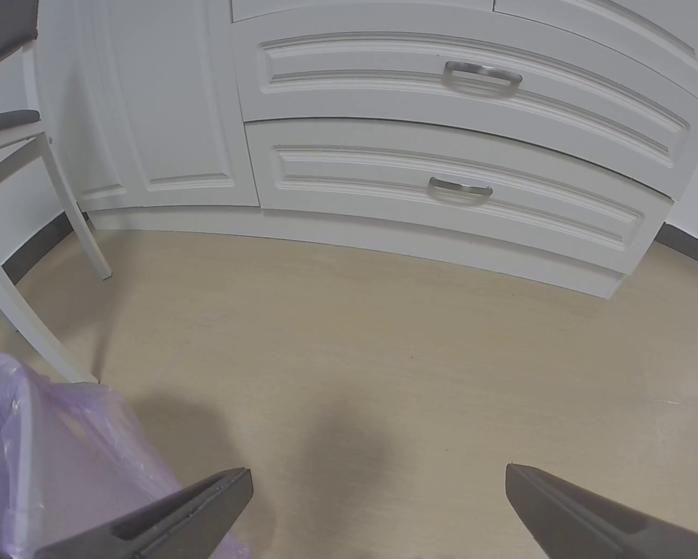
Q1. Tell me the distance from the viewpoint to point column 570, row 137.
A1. It's 334 mm away.

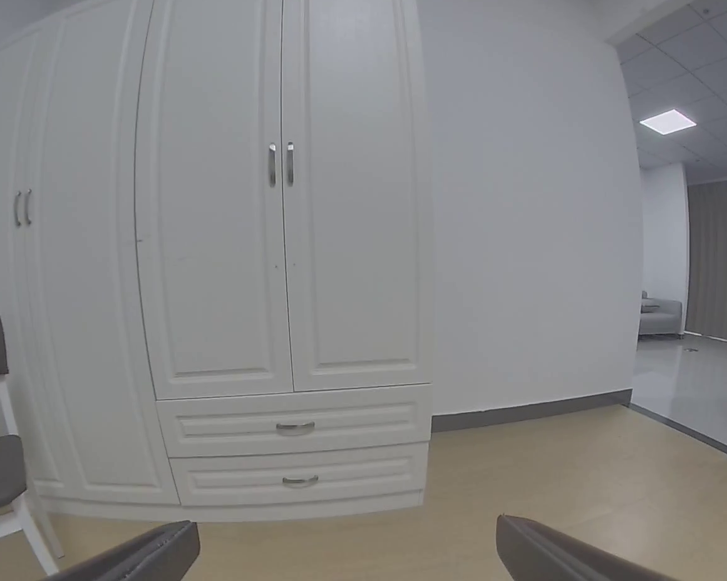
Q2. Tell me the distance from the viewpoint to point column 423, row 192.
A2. It's 889 mm away.

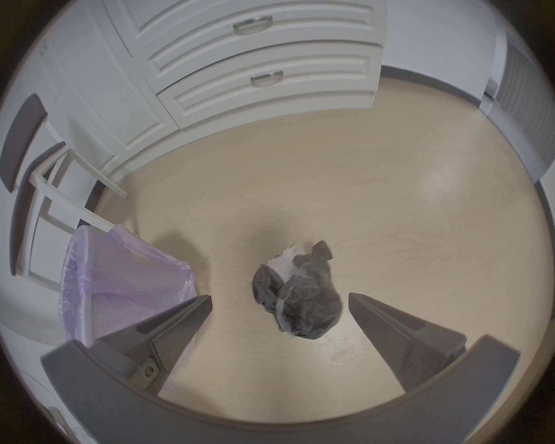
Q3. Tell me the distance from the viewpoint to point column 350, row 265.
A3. It's 260 mm away.

